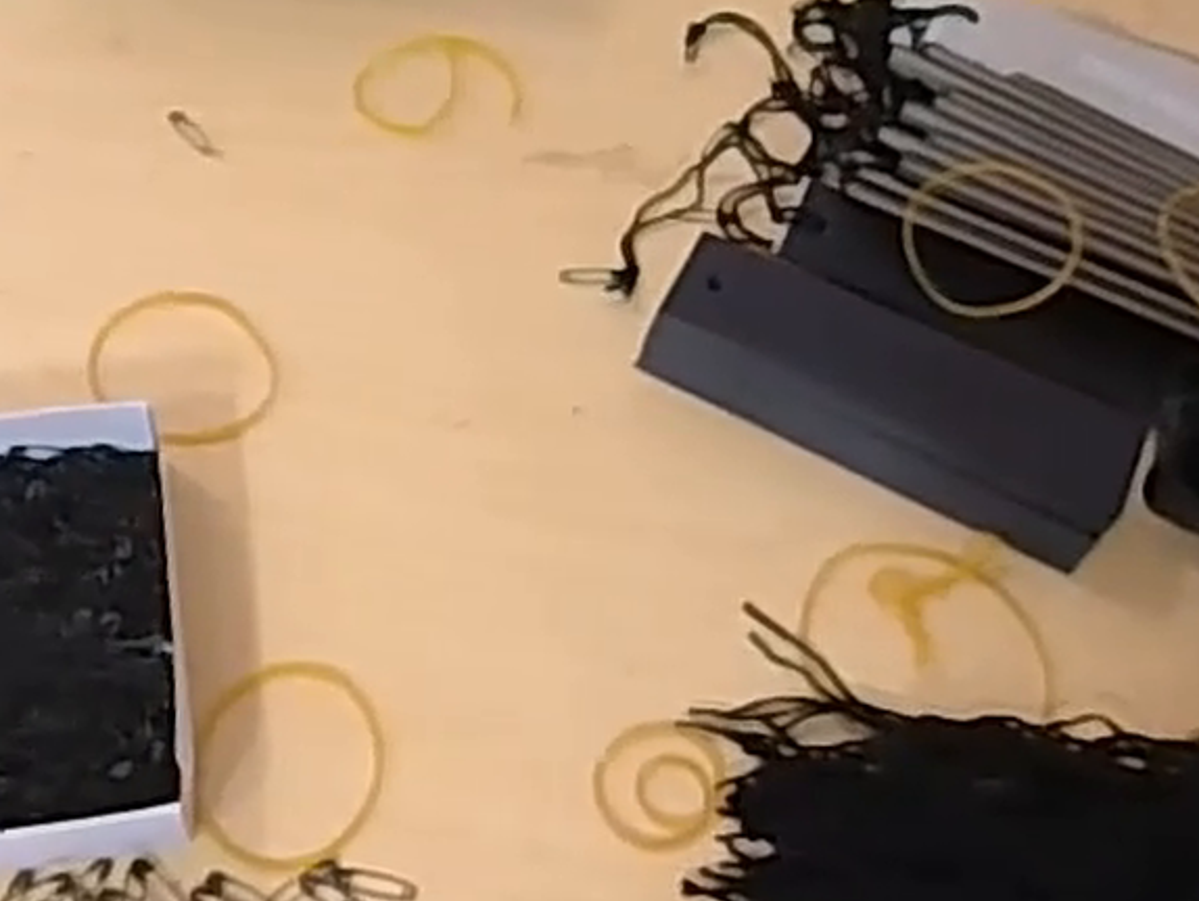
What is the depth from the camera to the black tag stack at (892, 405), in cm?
41.5
